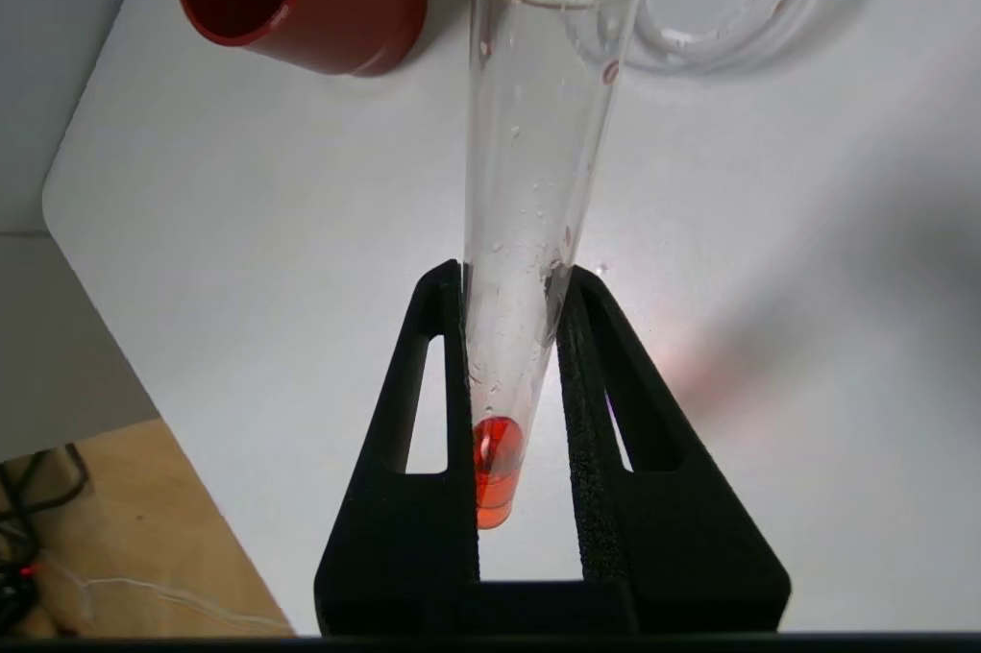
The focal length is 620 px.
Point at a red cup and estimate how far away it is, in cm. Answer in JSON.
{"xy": [331, 16], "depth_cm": 26.1}
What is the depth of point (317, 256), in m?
0.367
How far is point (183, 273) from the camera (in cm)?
42.8
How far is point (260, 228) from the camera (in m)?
0.389
